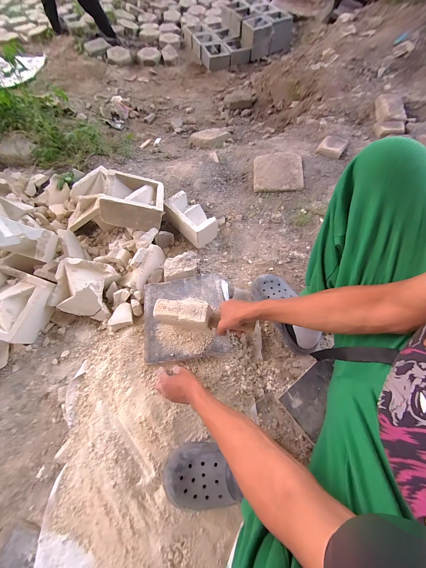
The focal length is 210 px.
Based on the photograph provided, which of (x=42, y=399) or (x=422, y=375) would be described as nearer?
(x=422, y=375)

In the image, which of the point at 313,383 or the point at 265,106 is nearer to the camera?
the point at 313,383

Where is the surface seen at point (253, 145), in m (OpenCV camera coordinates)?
(0.203, -0.691, 1.054)

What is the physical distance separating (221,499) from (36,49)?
3020mm

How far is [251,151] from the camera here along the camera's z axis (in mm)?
1029

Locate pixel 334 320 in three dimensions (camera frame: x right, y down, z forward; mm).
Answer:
(208, 63, 364)

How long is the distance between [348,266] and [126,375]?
58.5 cm

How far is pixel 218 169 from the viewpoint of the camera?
1.006 meters

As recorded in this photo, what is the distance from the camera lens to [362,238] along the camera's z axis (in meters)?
0.362

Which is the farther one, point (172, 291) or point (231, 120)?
point (231, 120)

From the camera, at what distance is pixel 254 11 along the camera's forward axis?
1752 mm

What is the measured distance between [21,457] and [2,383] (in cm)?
21.5

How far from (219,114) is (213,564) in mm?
2177

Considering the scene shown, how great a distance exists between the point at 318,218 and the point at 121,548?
1084 mm

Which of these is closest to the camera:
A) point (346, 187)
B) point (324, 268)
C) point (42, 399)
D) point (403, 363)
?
point (403, 363)

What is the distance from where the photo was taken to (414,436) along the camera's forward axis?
0.234 metres

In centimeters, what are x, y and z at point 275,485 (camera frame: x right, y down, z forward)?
(7.5, 24.1, 25.3)

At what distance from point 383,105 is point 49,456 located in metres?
1.920

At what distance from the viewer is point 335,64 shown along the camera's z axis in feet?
4.018

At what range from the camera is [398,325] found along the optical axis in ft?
1.011

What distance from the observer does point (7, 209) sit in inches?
29.91

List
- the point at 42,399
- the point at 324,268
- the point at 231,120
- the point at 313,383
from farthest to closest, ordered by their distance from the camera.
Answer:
the point at 231,120 → the point at 42,399 → the point at 313,383 → the point at 324,268

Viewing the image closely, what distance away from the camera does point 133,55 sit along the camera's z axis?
1.727 m
